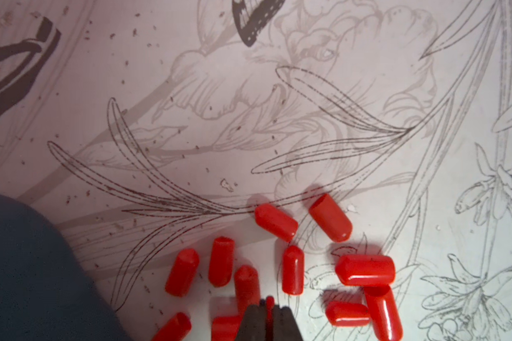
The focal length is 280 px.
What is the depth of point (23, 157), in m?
0.110
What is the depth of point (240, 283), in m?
0.115
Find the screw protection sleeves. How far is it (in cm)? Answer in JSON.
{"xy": [292, 269], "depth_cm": 11.4}
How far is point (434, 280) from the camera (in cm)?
12.4
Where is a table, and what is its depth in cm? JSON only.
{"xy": [447, 46], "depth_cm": 11.8}
